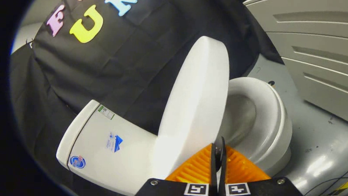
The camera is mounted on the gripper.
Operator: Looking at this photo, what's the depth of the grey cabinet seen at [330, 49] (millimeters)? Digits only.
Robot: 132
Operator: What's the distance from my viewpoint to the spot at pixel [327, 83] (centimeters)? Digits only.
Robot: 20.5
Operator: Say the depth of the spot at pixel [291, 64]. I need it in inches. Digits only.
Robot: 12.2
